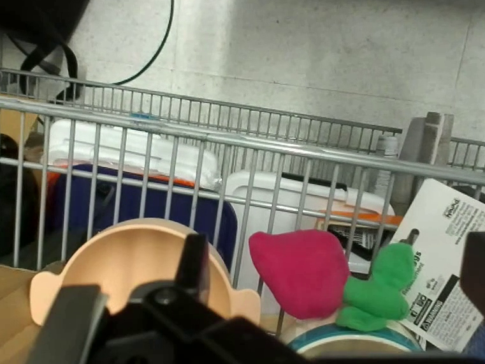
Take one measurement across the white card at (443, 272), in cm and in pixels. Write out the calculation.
Actual size ≈ 10.0 cm
Edges: (411, 330), (483, 203)
Apparent size = √((483 − 411)² + (330 − 203)²) = 146 px
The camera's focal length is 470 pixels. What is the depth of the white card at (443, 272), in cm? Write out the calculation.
Depth = focal length × actual size / apparent size = 470 × 10.0 / 146 = 32.2 cm
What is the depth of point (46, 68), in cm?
102.4
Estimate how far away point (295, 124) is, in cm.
96.0
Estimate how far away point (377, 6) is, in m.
0.969
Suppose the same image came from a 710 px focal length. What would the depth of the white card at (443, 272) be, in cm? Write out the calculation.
Depth = focal length × actual size / apparent size = 710 × 10.0 / 146 = 48.6 cm
